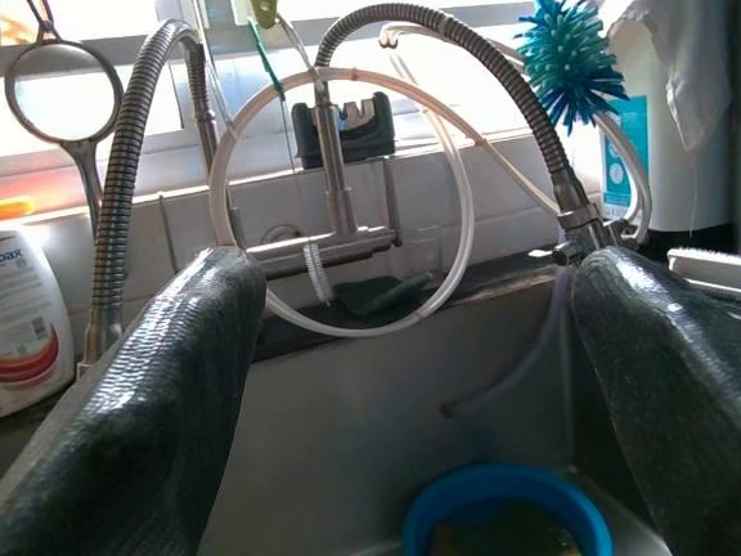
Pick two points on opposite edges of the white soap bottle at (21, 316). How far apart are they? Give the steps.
Physical span ≈ 12.8 cm
Opposite edges: (21, 229), (21, 408)
Span in pixels = 408 - 229 = 179 px
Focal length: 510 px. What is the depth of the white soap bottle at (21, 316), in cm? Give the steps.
Depth = focal length · physical span / span in pixels = 510 · 12.8 / 179 = 36.5 cm
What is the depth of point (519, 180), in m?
0.436
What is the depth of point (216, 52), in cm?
39.0
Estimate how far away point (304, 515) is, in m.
0.430
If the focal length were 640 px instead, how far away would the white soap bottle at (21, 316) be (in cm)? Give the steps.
Depth = focal length · physical span / span in pixels = 640 · 12.8 / 179 = 45.8 cm
